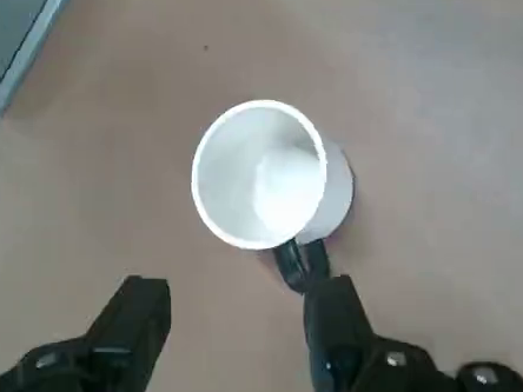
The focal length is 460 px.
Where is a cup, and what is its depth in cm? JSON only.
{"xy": [271, 180], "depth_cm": 37.5}
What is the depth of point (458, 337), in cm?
29.9
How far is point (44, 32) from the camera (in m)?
0.53
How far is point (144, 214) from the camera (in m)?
0.42
